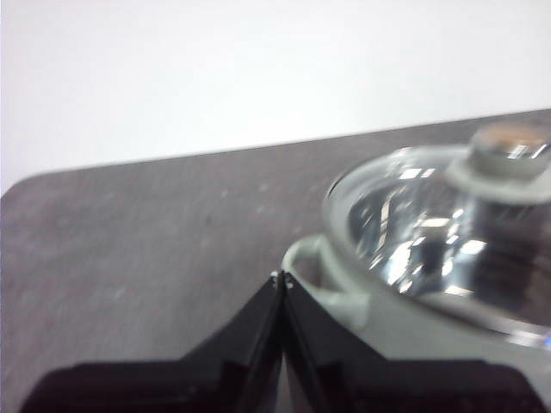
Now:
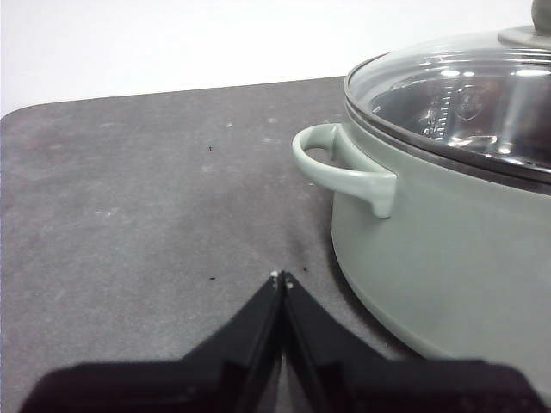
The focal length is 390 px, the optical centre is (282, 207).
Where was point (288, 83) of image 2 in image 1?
[278, 146]
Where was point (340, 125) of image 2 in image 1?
[323, 235]
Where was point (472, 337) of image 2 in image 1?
out of view
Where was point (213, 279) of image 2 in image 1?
hidden
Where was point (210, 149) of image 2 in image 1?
[208, 221]
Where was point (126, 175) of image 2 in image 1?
[131, 251]
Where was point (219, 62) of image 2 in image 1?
[214, 129]
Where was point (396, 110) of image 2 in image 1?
[371, 209]
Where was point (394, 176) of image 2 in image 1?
[366, 298]
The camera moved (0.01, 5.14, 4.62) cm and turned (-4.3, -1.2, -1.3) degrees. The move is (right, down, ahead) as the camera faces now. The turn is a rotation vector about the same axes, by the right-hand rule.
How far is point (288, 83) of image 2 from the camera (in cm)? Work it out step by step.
Match in image 1: (278, 146)
Lens distortion: small
Without the rotation = (278, 146) rotated by (4.3, 1.2, 1.3) degrees = (288, 116)
Disparity in y = 116 - 83 = 33 px
Pixels from centre = 116 - 207 = -91 px
Depth = (focal length * move down - pixels from centre * move ahead) / disparity = (390 * 5.14 - (-91) * 4.62) / 33 = (2004.6 - (-420.42)) / 33 = 2425.02 / 33 = 73.5 cm
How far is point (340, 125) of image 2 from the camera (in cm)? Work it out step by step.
Match in image 1: (323, 235)
Lens distortion: small
Without the rotation = (323, 235) rotated by (4.3, 1.2, 1.3) degrees = (331, 207)
Disparity in y = 207 - 125 = 82 px
Pixels from centre = 207 - 207 = 0 px
Depth = (focal length * move down - pixels from centre * move ahead) / disparity = (390 * 5.14 - 0 * 4.62) / 82 = (2004.6 - 0) / 82 = 2004.6 / 82 = 24.4 cm
